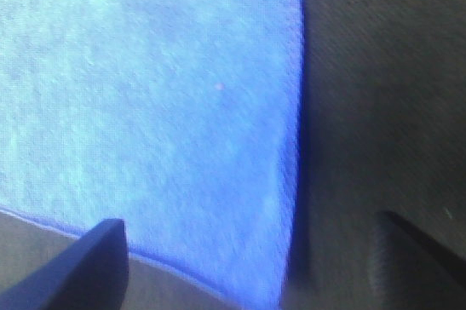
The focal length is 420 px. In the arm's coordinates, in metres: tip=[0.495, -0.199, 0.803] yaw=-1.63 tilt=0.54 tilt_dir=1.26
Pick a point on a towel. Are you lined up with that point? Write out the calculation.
Towel: at (137, 69)
Spot straight below the gripper: (317, 184)
Offset right in the picture ≈ -0.093 m
Offset up in the picture ≈ 0.042 m
Picture right, in the arm's axes = (cos(yaw), sin(yaw)) = (cos(-1.63), sin(-1.63)) = (-0.059, -0.998)
Picture up, in the arm's axes = (-sin(yaw), cos(yaw)) = (0.998, -0.059)
Move = offset right × picture right + offset up × picture up = -0.093 × (-0.059, -0.998) + 0.042 × (0.998, -0.059) = (0.047, 0.090) m
Goal = tip + move = (0.495, -0.199) + (0.047, 0.090) = (0.542, -0.109) m
Distance to move = √(0.047² + 0.090²) = 0.102 m
Lined up (within 0.02 m)? 0.102 ≥ 0.02, so no
